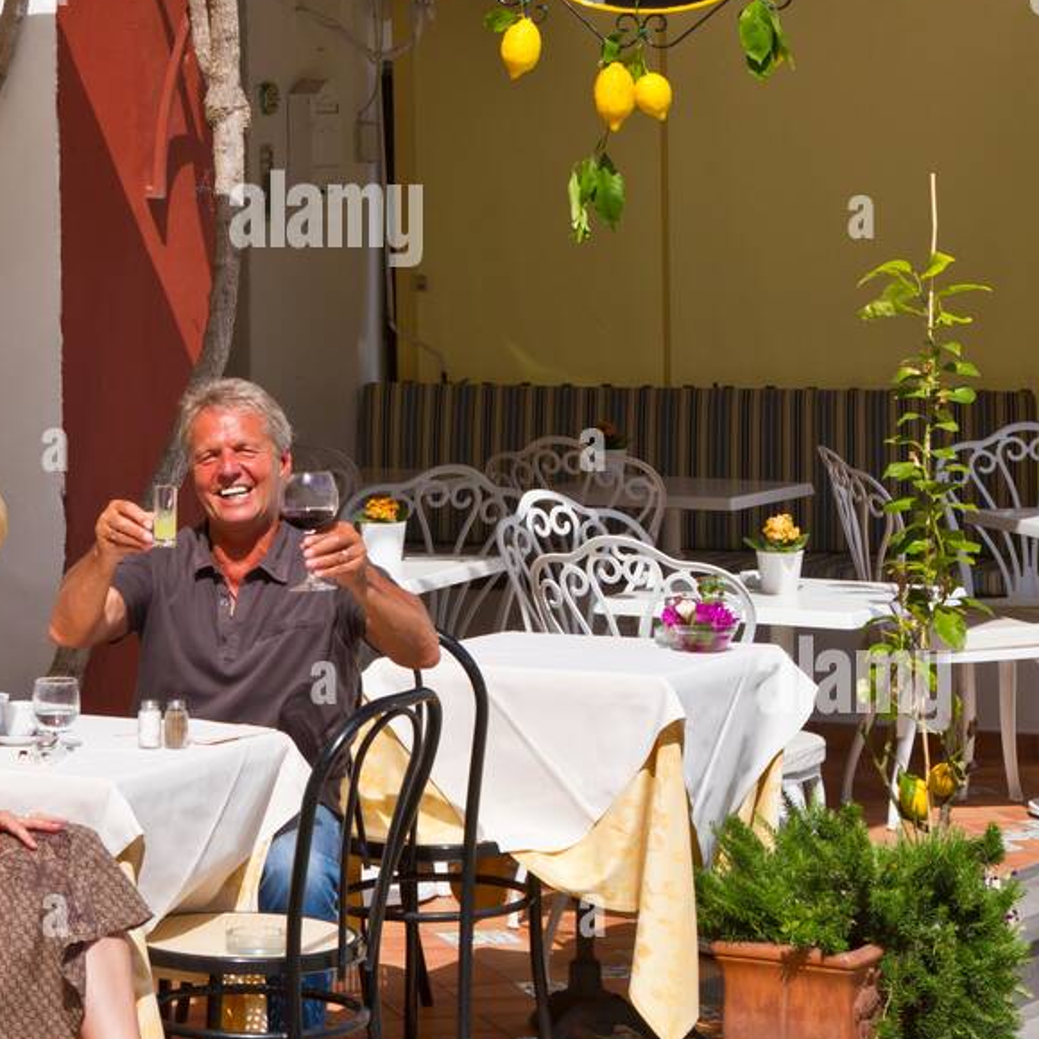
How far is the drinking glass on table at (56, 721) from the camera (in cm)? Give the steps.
Endpoints: (50, 675), (53, 756)
Actual size ≈ 16.0 cm
Size in pixels = √((53 − 50)² + (756 − 675)²) = 81 px
Focal length ≈ 3300 px
Depth = focal length × actual size ÷ size in pixels = 3300 × 16.0 ÷ 81 = 651.9 cm
